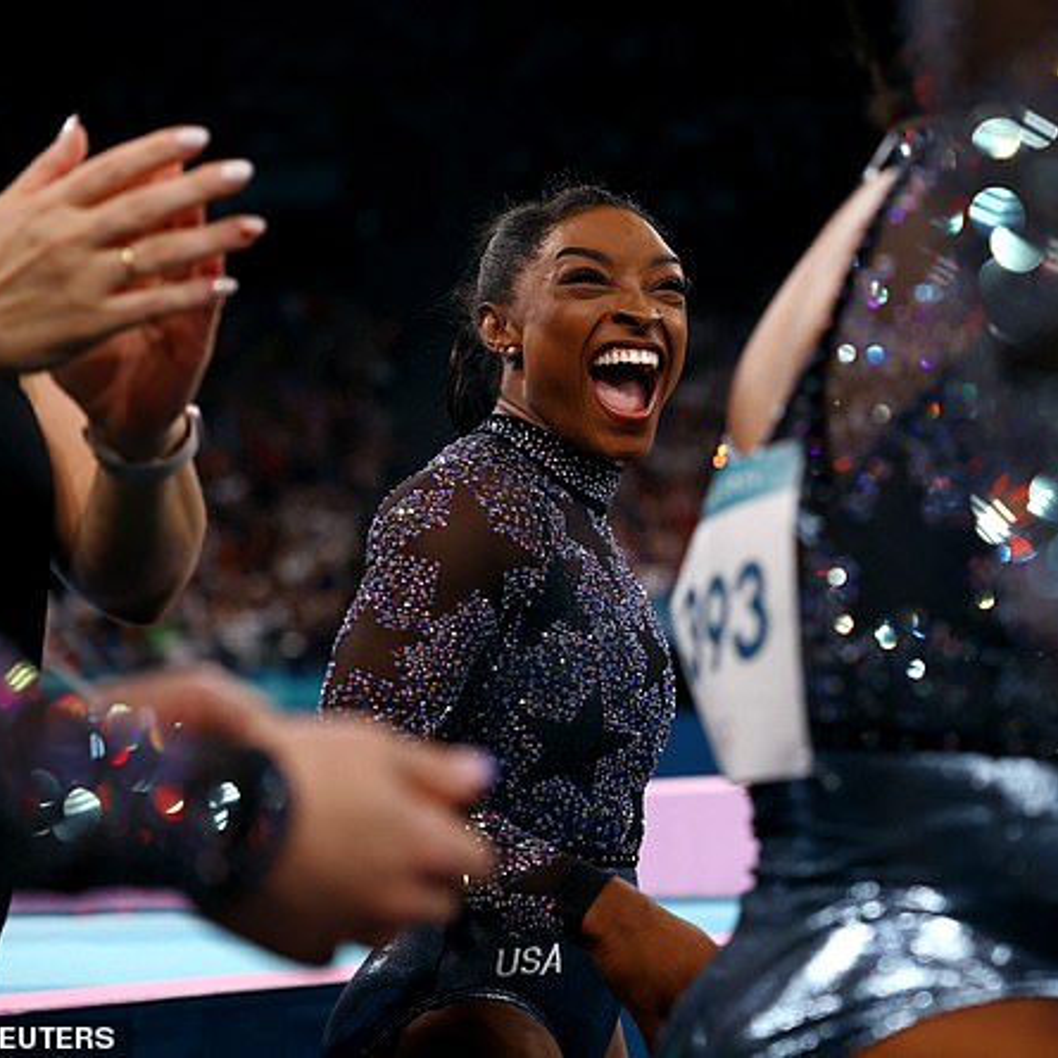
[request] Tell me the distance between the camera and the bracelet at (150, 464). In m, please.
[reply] approximately 2.05 meters
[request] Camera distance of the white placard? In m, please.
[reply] approximately 1.81 meters
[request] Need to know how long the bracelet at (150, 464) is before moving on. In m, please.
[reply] approximately 0.07 meters
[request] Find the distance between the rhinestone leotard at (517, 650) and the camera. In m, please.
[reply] approximately 2.49 meters
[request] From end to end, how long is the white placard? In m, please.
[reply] approximately 0.19 meters
